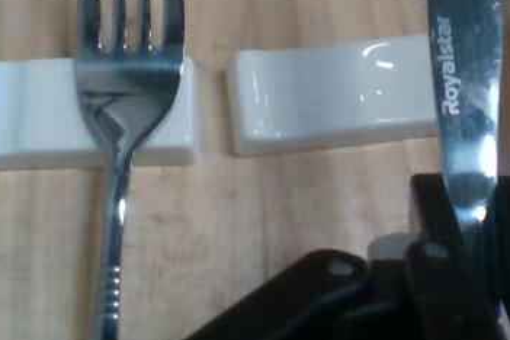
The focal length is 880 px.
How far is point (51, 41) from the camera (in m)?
0.29
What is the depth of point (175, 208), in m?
0.28
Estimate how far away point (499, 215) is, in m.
0.17
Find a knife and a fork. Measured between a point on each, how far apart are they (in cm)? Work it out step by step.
Knife: pixel (462, 25), depth ≈ 18.3 cm
Fork: pixel (128, 70), depth ≈ 26.6 cm
Gap across the image ≈ 8.7 cm
Depth gap = 26.6 - 18.3 = 8.3 cm
Straight-line distance = √(gap across the image² + depth gap²) = √(8.7² + 8.3²) = 12.0 cm
